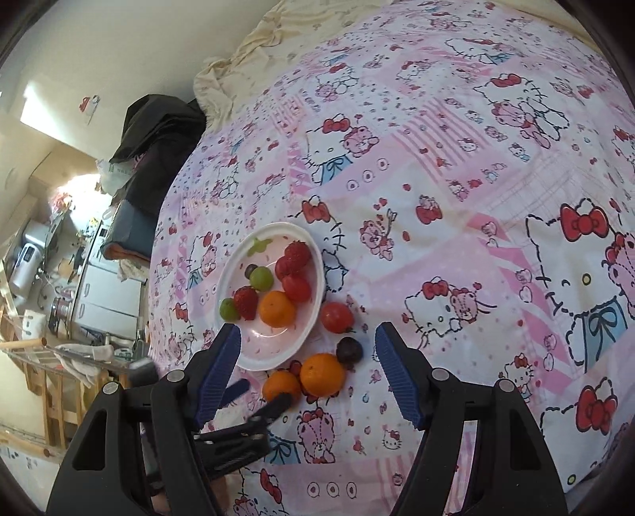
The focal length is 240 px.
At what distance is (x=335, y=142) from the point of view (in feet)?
1.064

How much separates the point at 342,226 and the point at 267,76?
0.843 metres

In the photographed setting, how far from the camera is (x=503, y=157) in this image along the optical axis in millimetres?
160

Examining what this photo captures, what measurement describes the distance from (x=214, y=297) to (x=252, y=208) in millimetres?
166

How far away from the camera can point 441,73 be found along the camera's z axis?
230 mm

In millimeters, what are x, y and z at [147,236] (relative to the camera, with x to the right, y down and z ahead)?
(-472, -81, 606)

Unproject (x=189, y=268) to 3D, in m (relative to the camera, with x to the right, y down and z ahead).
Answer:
(-0.249, 0.011, 0.475)

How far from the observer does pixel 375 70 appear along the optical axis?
0.324m

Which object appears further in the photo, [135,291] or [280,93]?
[135,291]

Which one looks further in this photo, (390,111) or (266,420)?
(390,111)

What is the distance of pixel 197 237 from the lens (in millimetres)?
503

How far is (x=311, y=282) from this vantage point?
0.935 feet

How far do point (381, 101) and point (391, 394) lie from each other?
1.204 ft

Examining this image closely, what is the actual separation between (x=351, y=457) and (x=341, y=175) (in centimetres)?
31.3

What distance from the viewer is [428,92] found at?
23.6cm

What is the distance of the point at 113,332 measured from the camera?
185.6 cm

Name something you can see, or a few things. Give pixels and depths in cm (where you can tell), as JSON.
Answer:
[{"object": "plate", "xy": [254, 357], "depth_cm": 29.2}, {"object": "bedspread", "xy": [456, 198], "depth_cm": 19.2}, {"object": "cream sheet", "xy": [277, 35]}]

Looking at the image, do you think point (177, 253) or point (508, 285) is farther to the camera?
point (177, 253)
